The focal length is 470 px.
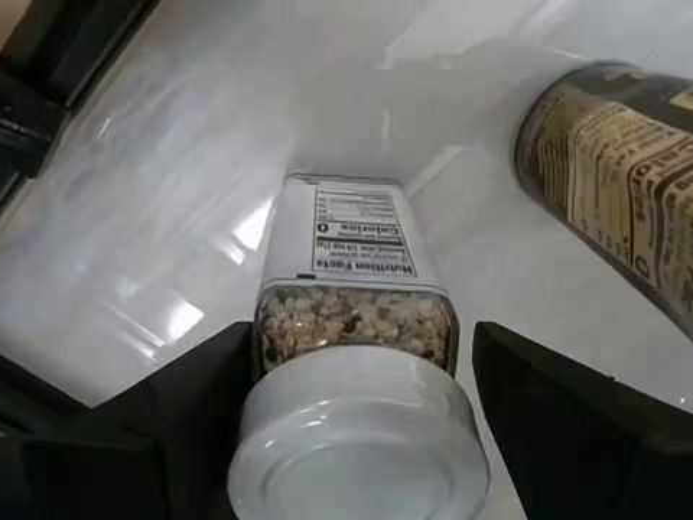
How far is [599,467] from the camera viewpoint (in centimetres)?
6.7

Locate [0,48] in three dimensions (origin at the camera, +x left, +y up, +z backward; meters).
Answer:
(0.095, 0.058, -0.123)

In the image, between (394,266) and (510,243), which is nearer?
(394,266)

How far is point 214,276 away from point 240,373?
9.6 centimetres

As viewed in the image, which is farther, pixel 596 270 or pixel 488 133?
pixel 596 270

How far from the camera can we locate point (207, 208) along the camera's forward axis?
0.537 ft

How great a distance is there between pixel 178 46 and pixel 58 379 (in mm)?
152

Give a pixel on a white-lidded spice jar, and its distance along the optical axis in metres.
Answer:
[354, 312], 0.082 metres

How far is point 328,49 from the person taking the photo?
0.14 meters

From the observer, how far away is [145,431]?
5.7 cm

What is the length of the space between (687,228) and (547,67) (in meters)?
0.08

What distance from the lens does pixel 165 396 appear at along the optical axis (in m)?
0.07

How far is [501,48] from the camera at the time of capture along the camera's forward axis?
0.14 meters

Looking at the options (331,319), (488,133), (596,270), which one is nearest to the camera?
(331,319)

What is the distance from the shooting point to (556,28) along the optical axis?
0.14m

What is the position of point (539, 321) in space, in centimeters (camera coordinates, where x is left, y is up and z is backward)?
(-7.8, -2.5, -19.2)

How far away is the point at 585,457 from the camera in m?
0.07

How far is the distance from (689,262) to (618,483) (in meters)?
0.04
